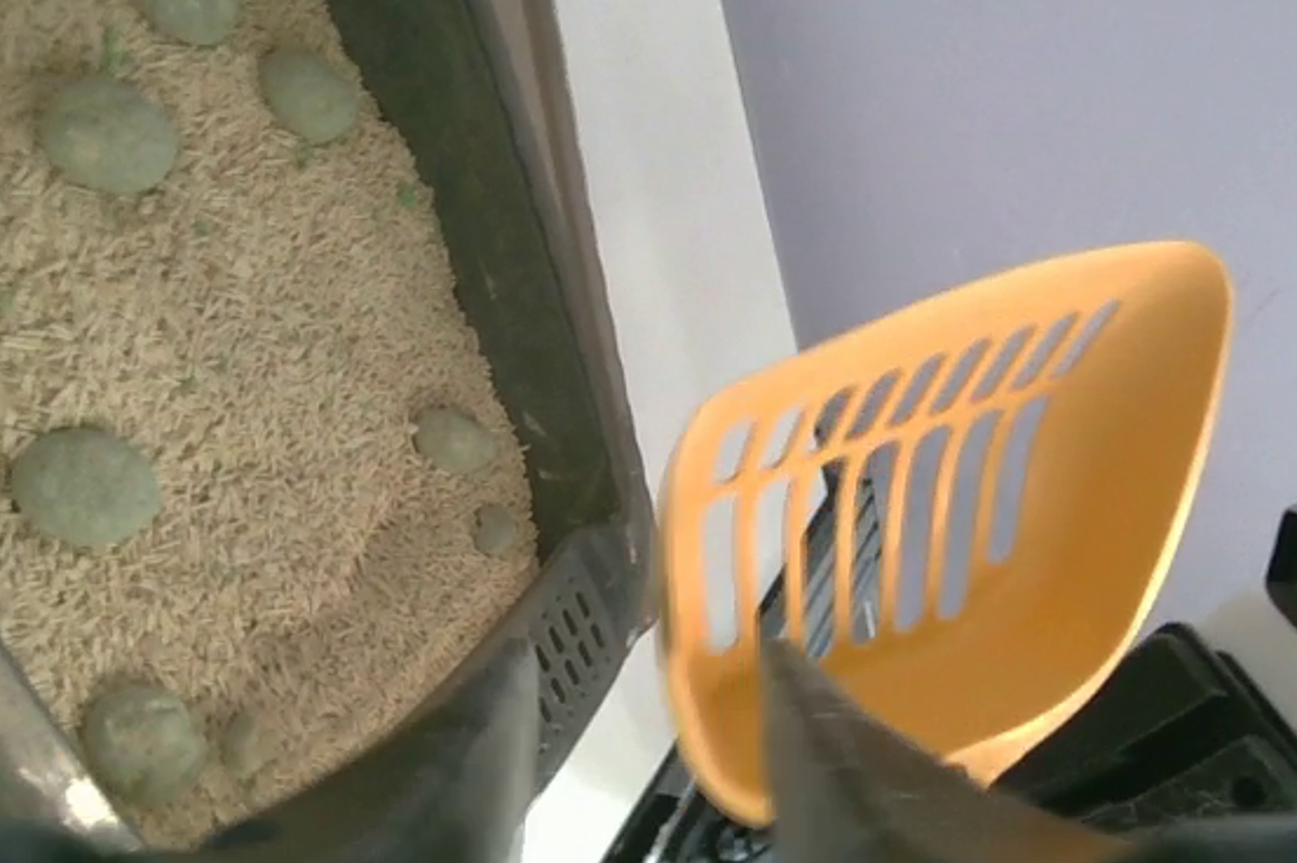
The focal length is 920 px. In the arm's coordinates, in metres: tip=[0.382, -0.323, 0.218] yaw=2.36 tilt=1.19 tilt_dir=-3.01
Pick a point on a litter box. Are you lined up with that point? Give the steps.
Litter box: at (458, 57)
Where the gripper would land, going straight down: (87, 600)
Offset right in the image: about 0.106 m
Offset up in the image: about 0.177 m
Image right, in the arm's axes = (cos(yaw), sin(yaw)) = (cos(2.36), sin(2.36)) = (-0.710, 0.704)
Image up, in the arm's axes = (-sin(yaw), cos(yaw)) = (-0.704, -0.710)
Move = offset right * image right + offset up * image up = 0.106 * (-0.710, 0.704) + 0.177 * (-0.704, -0.710) = (-0.200, -0.051) m
Goal = tip + move = (0.382, -0.323) + (-0.200, -0.051) = (0.182, -0.374) m
Length of the move = sqrt((-0.200)^2 + (-0.051)^2) = 0.206 m
Lined up (within 0.02 m)? 0.206 >= 0.02, so no
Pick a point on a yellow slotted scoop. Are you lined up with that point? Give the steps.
Yellow slotted scoop: at (1089, 427)
Where the gripper would land, going straight down: (87, 600)
Offset right in the image: about 0.070 m
Offset up in the image: about 0.039 m
Image right, in the arm's axes = (cos(yaw), sin(yaw)) = (cos(2.36), sin(2.36)) = (-0.710, 0.704)
Image up, in the arm's axes = (-sin(yaw), cos(yaw)) = (-0.704, -0.710)
Move = offset right * image right + offset up * image up = 0.070 * (-0.710, 0.704) + 0.039 * (-0.704, -0.710) = (-0.077, 0.022) m
Goal = tip + move = (0.382, -0.323) + (-0.077, 0.022) = (0.305, -0.301) m
Length of the move = sqrt((-0.077)^2 + 0.022^2) = 0.080 m
Lined up (within 0.02 m)? 0.080 >= 0.02, so no
